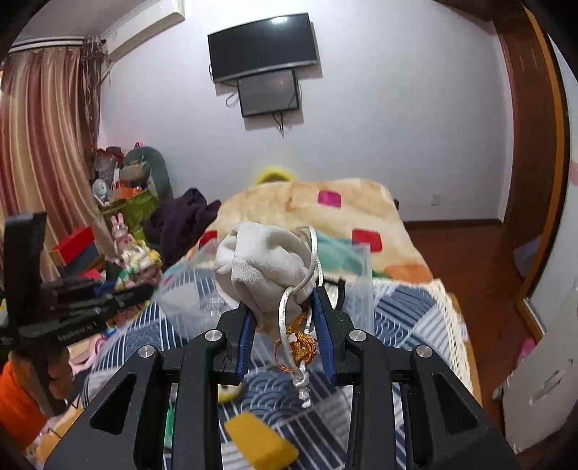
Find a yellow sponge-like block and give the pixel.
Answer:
[260,445]

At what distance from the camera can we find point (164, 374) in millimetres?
62

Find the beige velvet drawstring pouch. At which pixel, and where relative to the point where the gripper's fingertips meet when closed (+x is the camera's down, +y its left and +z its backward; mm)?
(264, 268), offset (-24, 9, 32)

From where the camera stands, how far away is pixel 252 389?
203mm

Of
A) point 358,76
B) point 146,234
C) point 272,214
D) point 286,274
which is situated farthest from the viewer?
point 358,76

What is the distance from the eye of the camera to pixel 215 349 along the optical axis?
71 mm

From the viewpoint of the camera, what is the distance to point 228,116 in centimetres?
140.2

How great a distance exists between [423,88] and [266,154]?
1284mm

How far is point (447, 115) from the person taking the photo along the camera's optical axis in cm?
112.0

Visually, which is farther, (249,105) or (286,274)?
(249,105)

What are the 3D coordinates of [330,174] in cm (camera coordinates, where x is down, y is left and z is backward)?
(-47.1, -34.2, -152.6)

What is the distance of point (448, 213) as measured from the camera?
58.97 inches

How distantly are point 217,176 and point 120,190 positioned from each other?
77.6cm

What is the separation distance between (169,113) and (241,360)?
6.320 ft

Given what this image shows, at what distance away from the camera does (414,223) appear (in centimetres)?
158.2

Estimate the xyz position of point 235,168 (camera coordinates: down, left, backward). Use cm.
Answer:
(-54.3, 35.4, -159.9)

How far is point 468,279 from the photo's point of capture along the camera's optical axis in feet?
3.375

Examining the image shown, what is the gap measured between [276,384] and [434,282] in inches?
11.77
